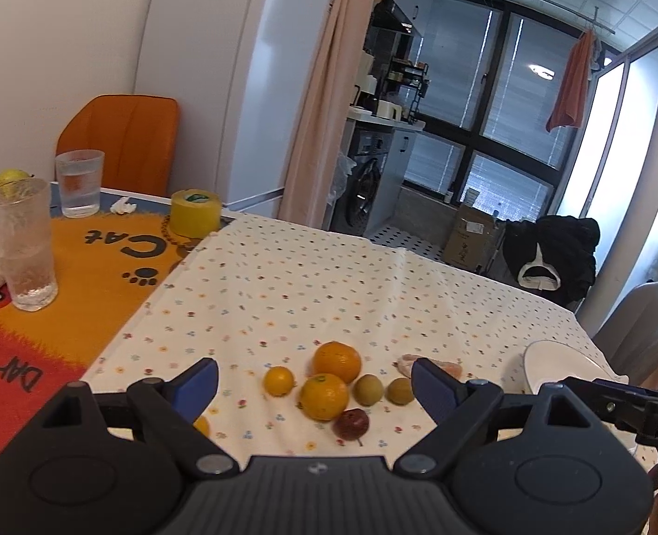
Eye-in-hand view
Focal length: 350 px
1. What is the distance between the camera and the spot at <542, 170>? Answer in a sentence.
It's 92.0 in away.
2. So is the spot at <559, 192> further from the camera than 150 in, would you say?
No
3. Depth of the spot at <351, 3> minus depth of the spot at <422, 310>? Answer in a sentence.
It's 21.6 in farther away.
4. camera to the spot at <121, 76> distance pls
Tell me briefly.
Maybe 37.0 in.
